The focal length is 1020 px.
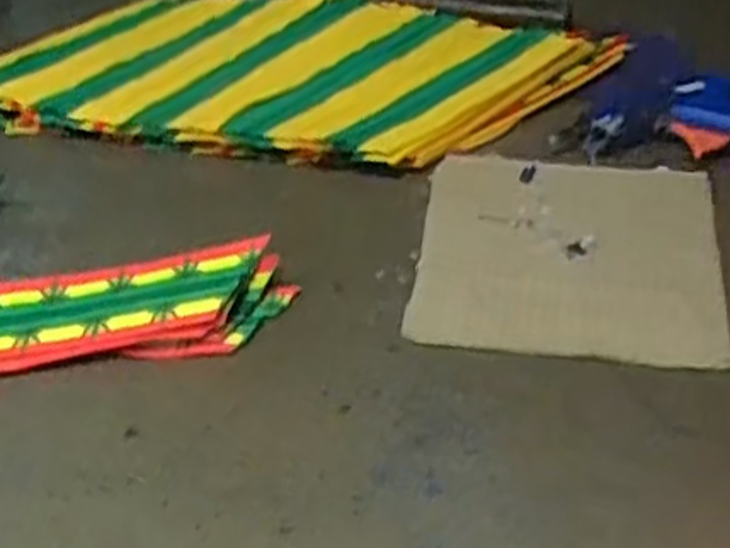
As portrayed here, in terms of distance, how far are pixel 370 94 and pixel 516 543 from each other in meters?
0.305

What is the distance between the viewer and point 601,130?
58.2cm

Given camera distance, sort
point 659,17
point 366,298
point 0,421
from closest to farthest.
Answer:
point 0,421, point 366,298, point 659,17

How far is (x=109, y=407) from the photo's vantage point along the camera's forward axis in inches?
17.95

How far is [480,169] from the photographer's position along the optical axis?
0.604 meters

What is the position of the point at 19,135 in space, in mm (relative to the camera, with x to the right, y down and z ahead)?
(-219, -87, 654)

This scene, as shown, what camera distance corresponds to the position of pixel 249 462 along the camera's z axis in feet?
1.419

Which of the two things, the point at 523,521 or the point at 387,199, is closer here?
the point at 523,521

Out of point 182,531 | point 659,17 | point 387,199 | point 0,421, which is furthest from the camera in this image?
point 659,17

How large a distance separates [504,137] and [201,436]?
11.10 inches

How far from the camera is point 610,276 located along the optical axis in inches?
20.35

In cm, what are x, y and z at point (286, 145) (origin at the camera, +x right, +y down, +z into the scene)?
(-4.6, -7.5, 59.9)

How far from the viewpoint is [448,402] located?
45.6cm

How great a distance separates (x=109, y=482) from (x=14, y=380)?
3.15 inches

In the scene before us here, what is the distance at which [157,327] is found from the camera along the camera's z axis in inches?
19.11

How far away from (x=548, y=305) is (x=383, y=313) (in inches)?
3.29

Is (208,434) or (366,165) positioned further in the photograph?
(366,165)

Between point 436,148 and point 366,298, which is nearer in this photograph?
point 366,298

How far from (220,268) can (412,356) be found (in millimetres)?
104

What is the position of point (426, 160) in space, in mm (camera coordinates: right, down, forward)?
(36, -66, 600)

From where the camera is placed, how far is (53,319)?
1.615 feet

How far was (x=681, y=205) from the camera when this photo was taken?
57.1 centimetres

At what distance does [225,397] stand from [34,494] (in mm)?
92
